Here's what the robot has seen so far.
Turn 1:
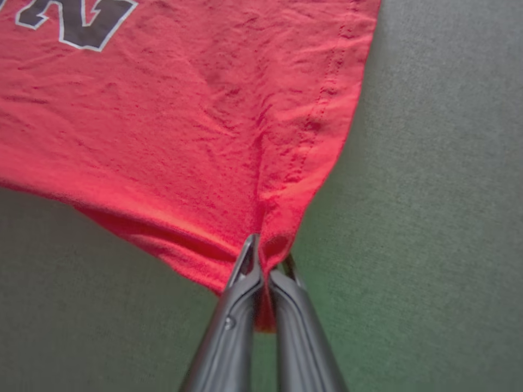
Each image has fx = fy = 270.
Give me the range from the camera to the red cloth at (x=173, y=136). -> 15.2 cm
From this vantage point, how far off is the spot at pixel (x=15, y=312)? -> 16.1 cm
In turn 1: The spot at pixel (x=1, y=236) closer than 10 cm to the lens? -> No
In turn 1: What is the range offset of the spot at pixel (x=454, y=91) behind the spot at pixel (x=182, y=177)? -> 3.3 cm
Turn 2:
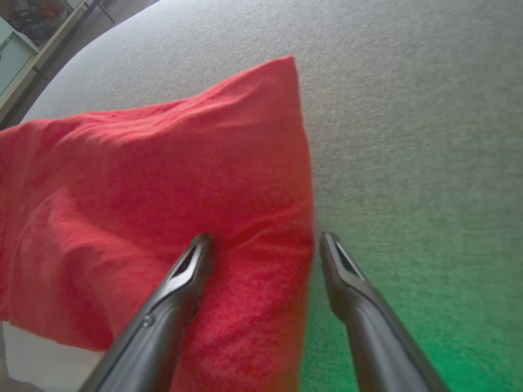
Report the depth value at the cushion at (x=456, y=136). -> 10.2 cm
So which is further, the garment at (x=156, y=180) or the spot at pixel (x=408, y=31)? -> The spot at pixel (x=408, y=31)
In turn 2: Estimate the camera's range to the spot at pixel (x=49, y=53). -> 195.5 cm
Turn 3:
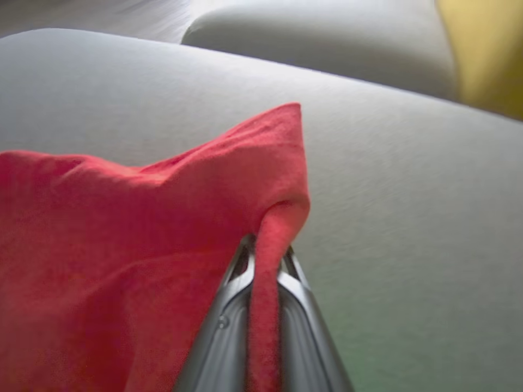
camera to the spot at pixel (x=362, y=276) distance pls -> 17.0 cm
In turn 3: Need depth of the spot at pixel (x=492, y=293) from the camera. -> 17.1 cm
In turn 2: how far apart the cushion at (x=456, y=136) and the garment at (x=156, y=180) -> 11.8 cm
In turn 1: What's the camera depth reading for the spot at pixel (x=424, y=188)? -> 16.5 cm
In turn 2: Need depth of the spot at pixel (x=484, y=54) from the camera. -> 11.0 cm
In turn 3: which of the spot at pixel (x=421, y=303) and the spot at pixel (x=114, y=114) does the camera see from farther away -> The spot at pixel (x=114, y=114)
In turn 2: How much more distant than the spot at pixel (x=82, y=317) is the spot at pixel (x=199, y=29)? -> 12.2 cm
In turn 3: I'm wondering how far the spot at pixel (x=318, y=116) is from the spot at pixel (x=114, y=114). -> 19.9 cm
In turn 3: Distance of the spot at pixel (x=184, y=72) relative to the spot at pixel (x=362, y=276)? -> 29.1 cm
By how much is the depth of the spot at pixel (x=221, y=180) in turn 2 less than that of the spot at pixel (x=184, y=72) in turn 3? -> 21.7 cm
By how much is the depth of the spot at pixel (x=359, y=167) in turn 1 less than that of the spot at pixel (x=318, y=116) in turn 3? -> 11.1 cm
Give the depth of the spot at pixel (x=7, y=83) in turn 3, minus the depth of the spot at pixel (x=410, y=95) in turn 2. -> 16.8 cm
